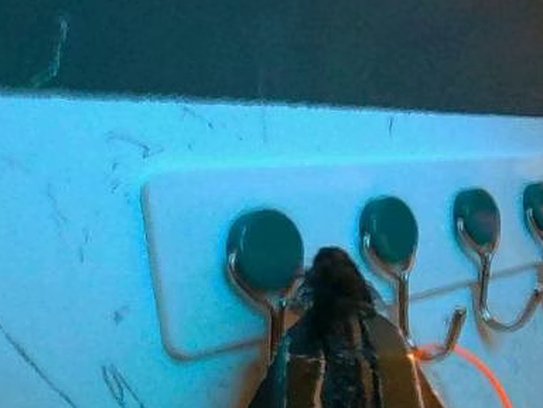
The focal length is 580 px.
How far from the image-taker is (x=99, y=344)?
105 mm

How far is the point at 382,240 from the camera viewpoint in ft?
0.457

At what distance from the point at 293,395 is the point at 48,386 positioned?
0.047 metres

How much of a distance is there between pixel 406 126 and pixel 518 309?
6.8 centimetres

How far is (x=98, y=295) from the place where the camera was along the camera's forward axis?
0.107 metres

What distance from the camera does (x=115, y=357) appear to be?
10.6cm

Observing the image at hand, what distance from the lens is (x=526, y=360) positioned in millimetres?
185

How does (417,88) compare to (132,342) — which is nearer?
(132,342)

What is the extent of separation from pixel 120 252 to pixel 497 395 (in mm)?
122

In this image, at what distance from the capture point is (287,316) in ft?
0.371

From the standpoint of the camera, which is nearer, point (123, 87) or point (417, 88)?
point (123, 87)

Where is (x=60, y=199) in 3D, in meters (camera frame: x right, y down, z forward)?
(-0.039, -0.001, 0.106)

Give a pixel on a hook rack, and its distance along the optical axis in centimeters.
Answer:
(212,247), 12.4 centimeters

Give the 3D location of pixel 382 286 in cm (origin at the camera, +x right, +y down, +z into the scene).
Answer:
(2.7, 2.0, 14.2)

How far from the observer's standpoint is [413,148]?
0.582 ft

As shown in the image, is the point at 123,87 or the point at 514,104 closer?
the point at 123,87

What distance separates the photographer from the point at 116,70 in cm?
12.0

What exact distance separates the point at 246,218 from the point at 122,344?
0.034m
